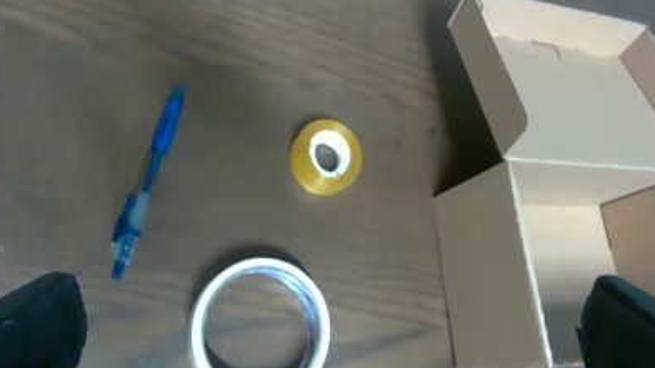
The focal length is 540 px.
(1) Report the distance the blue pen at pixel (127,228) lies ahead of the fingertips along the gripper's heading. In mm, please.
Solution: 213 mm.
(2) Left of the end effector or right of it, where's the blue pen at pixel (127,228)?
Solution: Left.
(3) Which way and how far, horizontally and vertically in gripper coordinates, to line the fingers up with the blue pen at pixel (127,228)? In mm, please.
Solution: Left 131 mm, down 152 mm.
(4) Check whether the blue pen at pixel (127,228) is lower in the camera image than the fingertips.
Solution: No.
